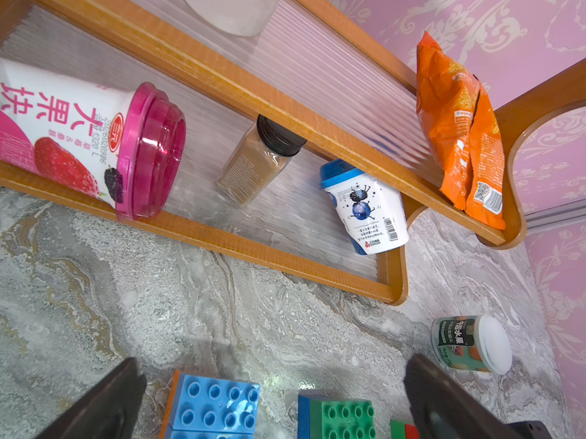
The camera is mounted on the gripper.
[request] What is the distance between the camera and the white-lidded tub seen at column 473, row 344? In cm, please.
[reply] 37.4
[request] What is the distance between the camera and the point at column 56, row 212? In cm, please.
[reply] 21.3
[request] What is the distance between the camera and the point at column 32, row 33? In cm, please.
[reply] 23.6
